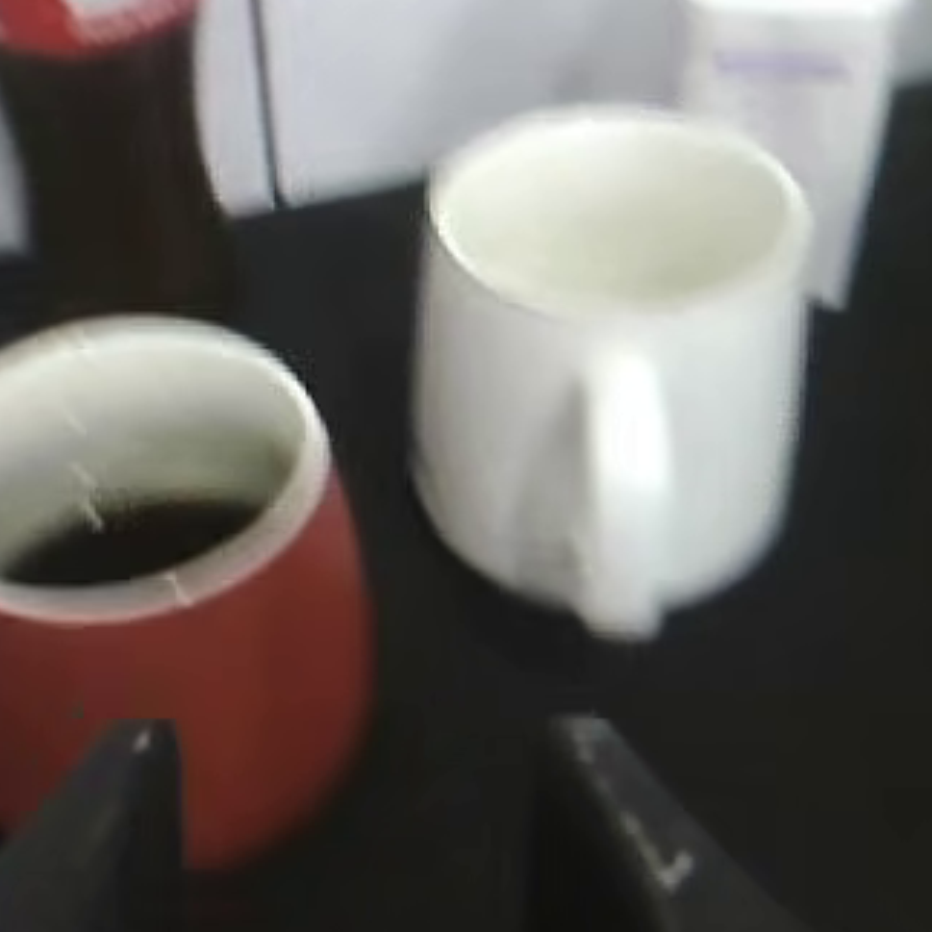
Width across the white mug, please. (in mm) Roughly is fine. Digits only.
83
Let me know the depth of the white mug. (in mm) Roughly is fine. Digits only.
278
